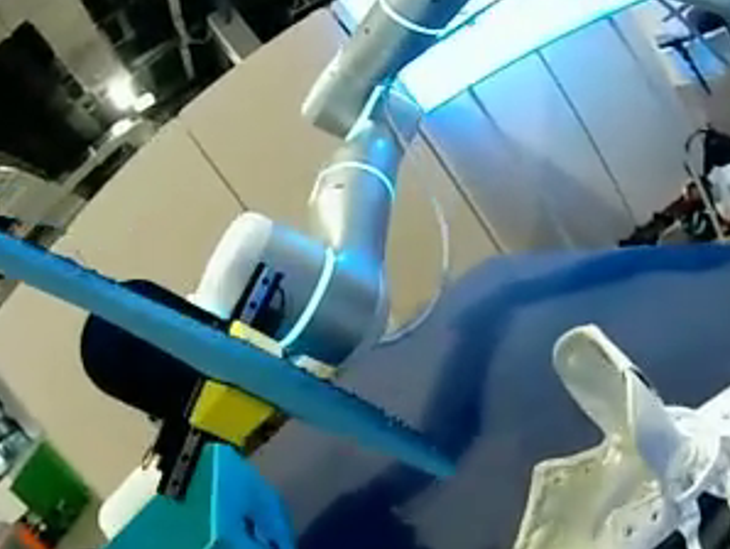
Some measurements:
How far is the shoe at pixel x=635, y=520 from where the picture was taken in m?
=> Approx. 0.18m.
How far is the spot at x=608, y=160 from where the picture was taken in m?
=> Approx. 2.50m.
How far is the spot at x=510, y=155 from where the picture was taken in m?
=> Approx. 2.40m.
